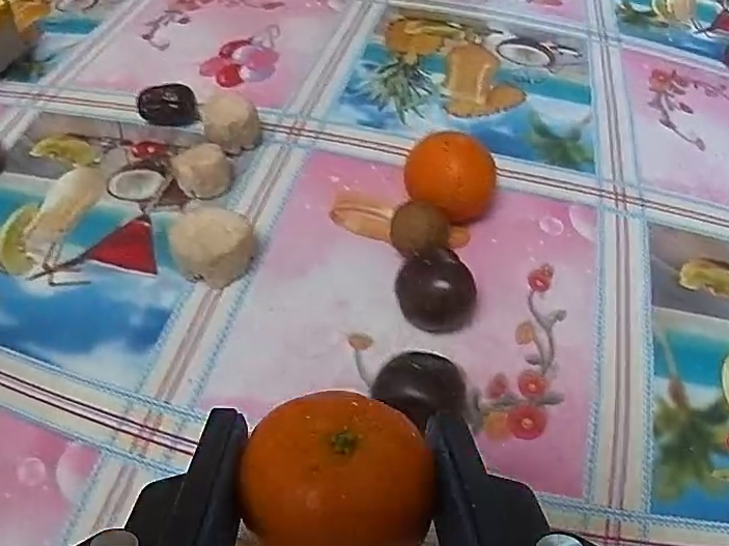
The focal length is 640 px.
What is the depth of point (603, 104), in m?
0.30
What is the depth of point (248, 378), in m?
0.20
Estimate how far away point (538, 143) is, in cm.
27.6
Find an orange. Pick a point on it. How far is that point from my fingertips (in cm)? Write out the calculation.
Where the fingertips would meet: pixel (334, 437), depth: about 12.9 cm
Orange: pixel (446, 171), depth: about 22.5 cm
Ahead = object depth - fingertip depth = 22.5 - 12.9 = 9.6 cm
Right of the fingertips: about 4.1 cm
Down from the fingertips: about -6.9 cm
Total distance = sqrt(ahead^2 + right^2 + down^2) = sqrt(9.6^2 + 4.1^2 + (-6.9)^2) = 12.5 cm
